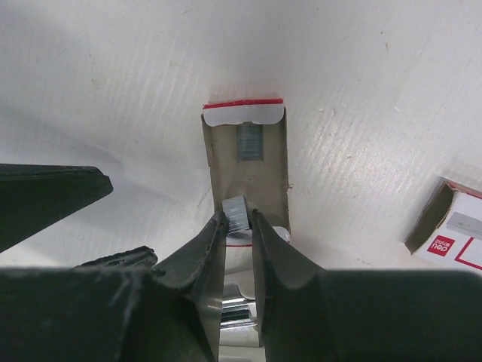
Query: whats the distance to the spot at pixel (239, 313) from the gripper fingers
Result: Roughly 5.6 centimetres.
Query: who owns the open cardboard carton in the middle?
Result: can't tell from the photo
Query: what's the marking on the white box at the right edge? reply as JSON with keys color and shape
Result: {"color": "red", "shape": "square"}
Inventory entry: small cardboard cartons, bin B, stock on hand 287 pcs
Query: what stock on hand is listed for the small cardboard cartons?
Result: 287 pcs
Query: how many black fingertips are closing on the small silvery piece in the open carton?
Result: Two black fingertips are closing on it.
